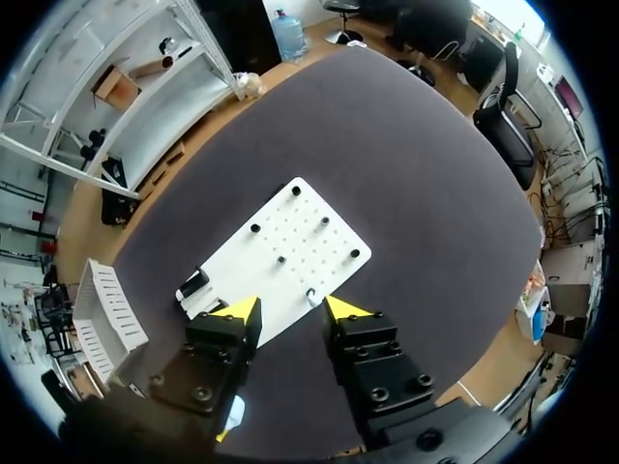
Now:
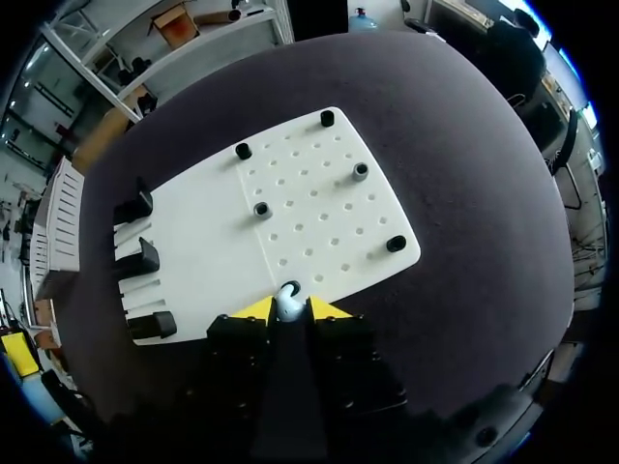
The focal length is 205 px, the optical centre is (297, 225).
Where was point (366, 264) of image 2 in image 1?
[343, 267]
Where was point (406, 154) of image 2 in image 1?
[349, 193]
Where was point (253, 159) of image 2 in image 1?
[263, 230]
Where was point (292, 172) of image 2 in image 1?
[288, 232]
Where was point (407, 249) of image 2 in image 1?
[362, 254]
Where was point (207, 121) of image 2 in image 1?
[214, 206]
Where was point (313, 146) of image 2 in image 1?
[294, 211]
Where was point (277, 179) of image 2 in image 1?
[281, 238]
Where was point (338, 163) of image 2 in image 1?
[312, 218]
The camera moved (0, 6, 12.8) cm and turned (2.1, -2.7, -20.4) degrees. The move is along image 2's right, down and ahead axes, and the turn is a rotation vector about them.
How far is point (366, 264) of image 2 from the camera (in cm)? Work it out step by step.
Match in image 1: (343, 267)
Lens distortion: small
Without the rotation = (343, 267) rotated by (-2.1, 2.7, 20.4) degrees = (334, 291)
Shift in x = 334 - 366 = -32 px
Pixels from centre = 334 - 297 = 37 px
Depth = (focal length * move right - pixels from centre * move ahead) / shift = (205 * 0 - 37 * 12.8) / (-32) = (0 - 473.6) / (-32) = -473.6 / (-32) = 14.8 cm
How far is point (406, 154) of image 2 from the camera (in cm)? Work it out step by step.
Match in image 1: (349, 193)
Lens distortion: too large to triangulate
Depth ≈ 16.1 cm
